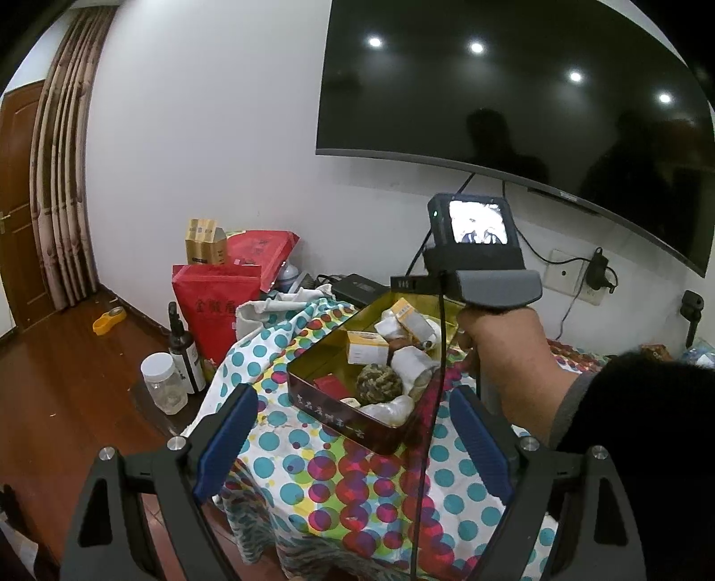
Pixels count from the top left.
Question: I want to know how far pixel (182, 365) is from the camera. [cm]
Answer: 44.2 centimeters

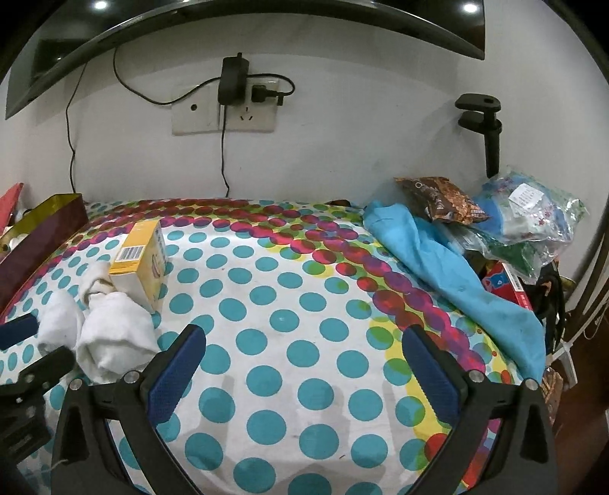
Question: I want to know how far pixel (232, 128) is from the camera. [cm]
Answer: 30.8 centimeters

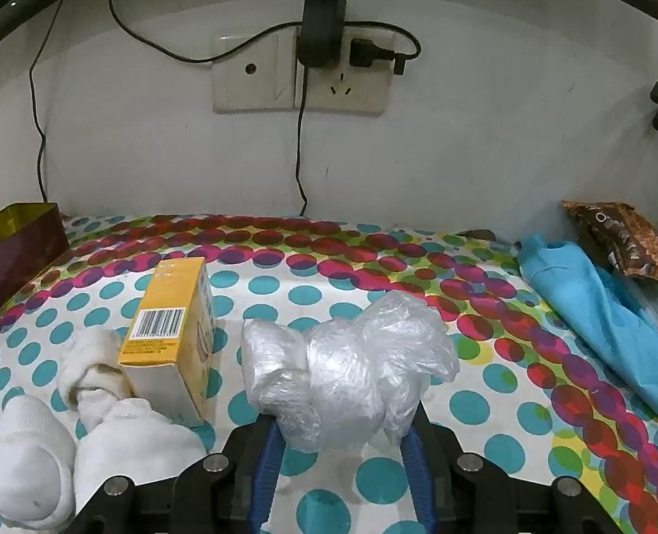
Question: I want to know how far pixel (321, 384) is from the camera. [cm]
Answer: 9.0 centimeters

